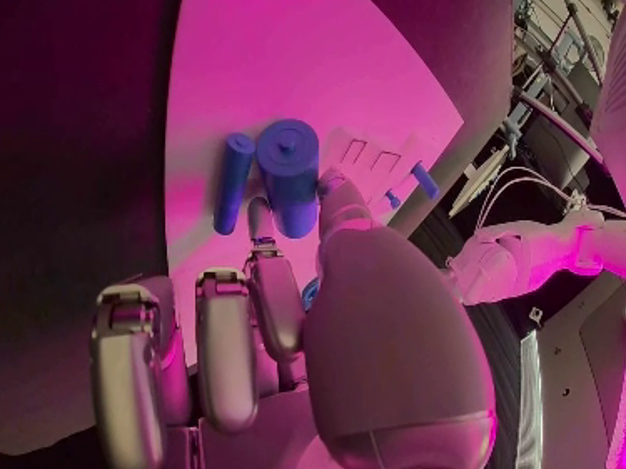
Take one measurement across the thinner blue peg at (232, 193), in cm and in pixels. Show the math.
Actual span: about 4.9 cm
Edge pixels: (225, 235), (242, 134)
Apparent span = sqrt((242 - 225)^2 + (235 - 134)^2) = 102 px
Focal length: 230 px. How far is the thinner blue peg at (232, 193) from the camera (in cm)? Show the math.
Distance = focal length * actual span / apparent span = 230 * 4.9 / 102 = 11.0 cm
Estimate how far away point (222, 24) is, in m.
0.064
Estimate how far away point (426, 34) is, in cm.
12.5
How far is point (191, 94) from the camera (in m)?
0.076
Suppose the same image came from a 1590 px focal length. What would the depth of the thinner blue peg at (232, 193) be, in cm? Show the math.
Distance = focal length * actual span / apparent span = 1590 * 4.9 / 102 = 76.4 cm
